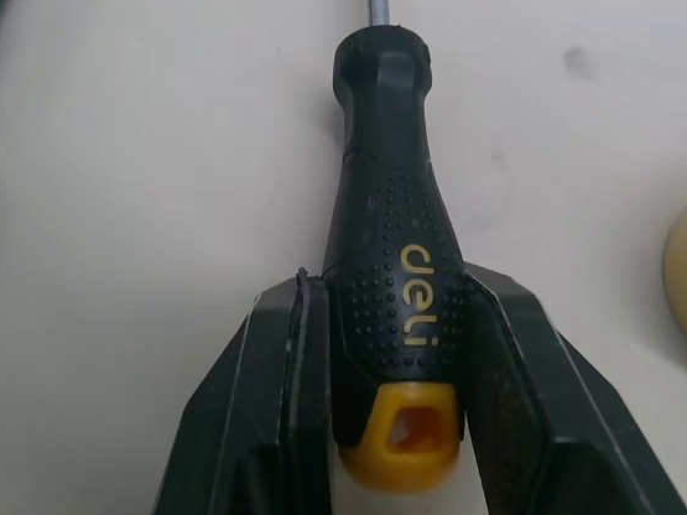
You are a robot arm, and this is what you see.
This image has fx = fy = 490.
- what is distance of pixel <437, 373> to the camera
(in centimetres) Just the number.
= 7.7
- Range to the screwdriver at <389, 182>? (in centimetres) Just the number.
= 8.7
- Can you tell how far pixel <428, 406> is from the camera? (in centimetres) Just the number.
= 7.6
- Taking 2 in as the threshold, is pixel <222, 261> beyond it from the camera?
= Yes
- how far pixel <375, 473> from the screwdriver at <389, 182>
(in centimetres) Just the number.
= 4.9
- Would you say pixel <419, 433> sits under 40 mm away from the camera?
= No
